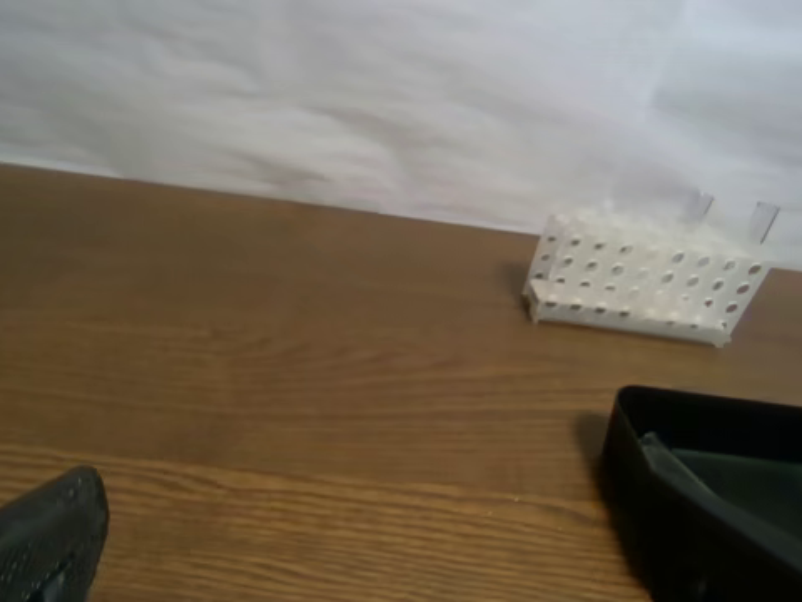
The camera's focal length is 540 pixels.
| the perforated white rack span across | 9.8 centimeters |
| the perforated white rack observed depth | 46.4 centimeters |
| the perforated white rack measured length | 19.1 centimeters |
